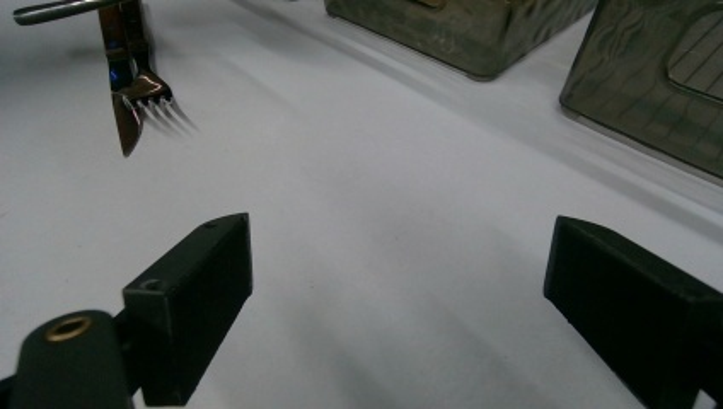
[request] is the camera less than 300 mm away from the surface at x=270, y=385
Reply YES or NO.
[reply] YES.
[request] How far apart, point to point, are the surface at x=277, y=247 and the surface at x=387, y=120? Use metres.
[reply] 0.091 m.
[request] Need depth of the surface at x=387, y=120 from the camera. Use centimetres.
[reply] 19.6 cm.
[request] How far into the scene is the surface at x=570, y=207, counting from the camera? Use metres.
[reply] 0.152 m.
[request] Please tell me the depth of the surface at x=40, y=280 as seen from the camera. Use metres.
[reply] 0.150 m.
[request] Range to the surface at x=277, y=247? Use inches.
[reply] 6.0 in.
